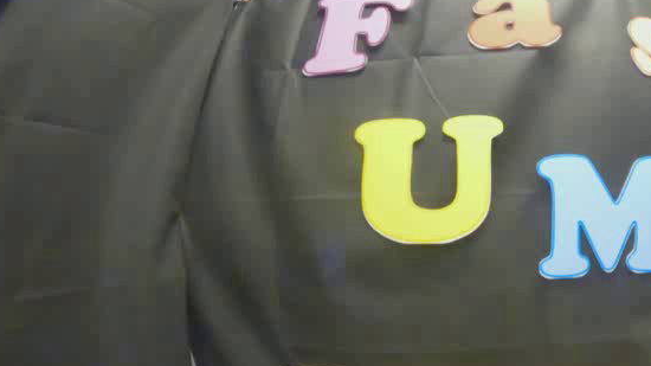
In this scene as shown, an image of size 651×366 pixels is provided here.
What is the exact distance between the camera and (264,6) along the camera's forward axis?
1.184 meters

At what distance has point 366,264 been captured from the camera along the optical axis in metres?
0.865

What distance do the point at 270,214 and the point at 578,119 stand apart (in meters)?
0.810

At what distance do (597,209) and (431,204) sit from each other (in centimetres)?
38.4

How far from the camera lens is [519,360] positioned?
0.684 meters

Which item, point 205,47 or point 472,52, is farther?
point 205,47

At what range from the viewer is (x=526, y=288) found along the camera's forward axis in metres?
0.708

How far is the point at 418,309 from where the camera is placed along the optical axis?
79.9 cm

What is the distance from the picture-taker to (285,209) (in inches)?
38.36

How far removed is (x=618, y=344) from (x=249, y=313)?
3.113 ft

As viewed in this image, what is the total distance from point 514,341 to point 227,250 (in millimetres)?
786

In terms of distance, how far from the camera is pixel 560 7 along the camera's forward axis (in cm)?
79.8

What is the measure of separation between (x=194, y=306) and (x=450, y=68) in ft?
3.347

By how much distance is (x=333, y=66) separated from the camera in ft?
3.310

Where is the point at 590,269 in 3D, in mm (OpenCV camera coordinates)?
(567, 214, 655)

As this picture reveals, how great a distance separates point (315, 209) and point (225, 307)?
0.415 metres

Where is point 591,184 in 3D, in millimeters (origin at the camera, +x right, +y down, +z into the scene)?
(581, -10, 688)

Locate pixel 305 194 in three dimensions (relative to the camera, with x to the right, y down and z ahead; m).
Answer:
(-0.050, 0.032, 0.958)

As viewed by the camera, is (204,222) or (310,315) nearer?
(310,315)

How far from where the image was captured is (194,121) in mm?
1120

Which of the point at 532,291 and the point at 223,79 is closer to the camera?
the point at 532,291
